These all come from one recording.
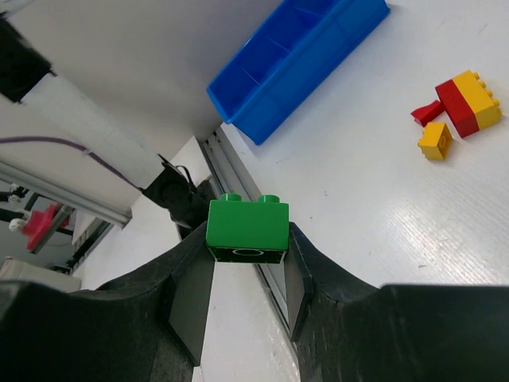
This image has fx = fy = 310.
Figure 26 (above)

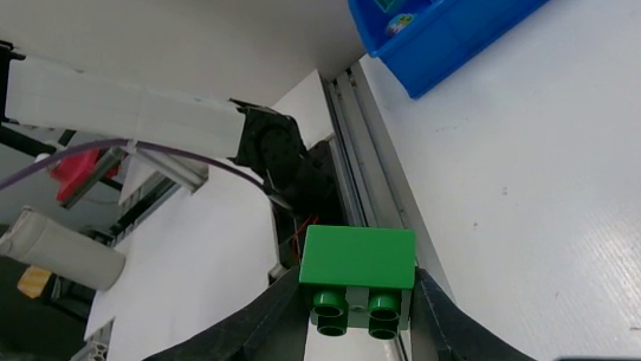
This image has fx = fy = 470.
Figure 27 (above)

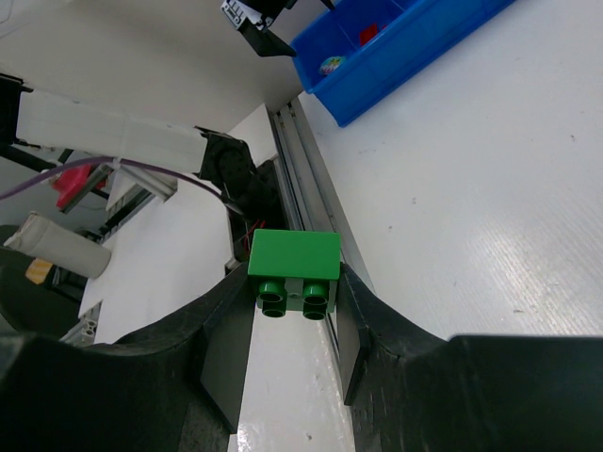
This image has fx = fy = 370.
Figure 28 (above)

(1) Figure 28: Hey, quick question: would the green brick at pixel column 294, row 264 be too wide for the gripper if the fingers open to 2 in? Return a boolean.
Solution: false
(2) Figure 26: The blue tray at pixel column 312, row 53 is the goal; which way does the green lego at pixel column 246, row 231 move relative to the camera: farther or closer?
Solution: farther
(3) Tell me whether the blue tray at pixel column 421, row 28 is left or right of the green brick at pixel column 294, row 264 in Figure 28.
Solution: right
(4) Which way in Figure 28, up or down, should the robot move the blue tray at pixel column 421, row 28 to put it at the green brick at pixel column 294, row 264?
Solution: down
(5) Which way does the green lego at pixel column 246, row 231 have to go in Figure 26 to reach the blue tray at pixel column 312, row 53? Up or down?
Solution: up
